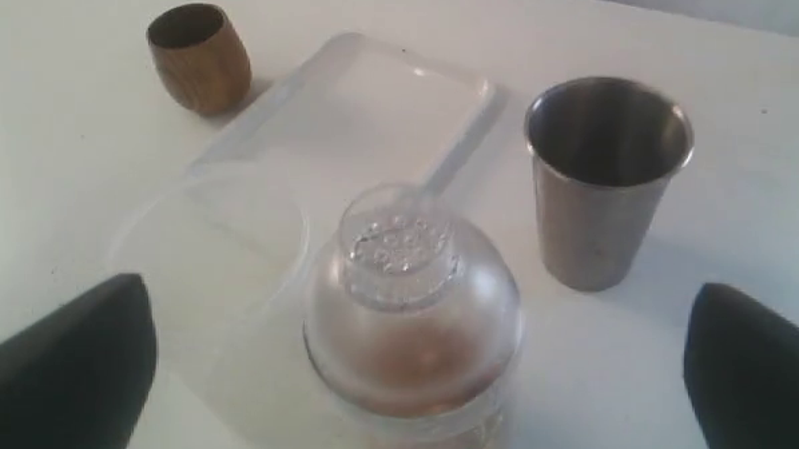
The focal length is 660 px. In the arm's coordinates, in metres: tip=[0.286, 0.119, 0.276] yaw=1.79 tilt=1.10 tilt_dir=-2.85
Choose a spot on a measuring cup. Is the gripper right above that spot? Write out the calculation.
Measuring cup: at (593, 213)
Going straight down, the gripper lands: below the picture
Gap right in the picture: about 0.073 m
Gap up in the picture: about 0.163 m
Picture right, in the arm's axes = (cos(yaw), sin(yaw)) = (cos(1.79), sin(1.79)) = (-0.217, 0.976)
Picture up, in the arm's axes = (-sin(yaw), cos(yaw)) = (-0.976, -0.217)
Move = gap right * picture right + gap up * picture up = 0.073 * (-0.217, 0.976) + 0.163 * (-0.976, -0.217) = (-0.175, 0.036) m
Goal = tip + move = (0.286, 0.119) + (-0.175, 0.036) = (0.111, 0.155) m
Length of the move = sqrt((-0.175)^2 + 0.036^2) = 0.179 m
Lined up (within 0.02 m)? 0.179 >= 0.02, so no
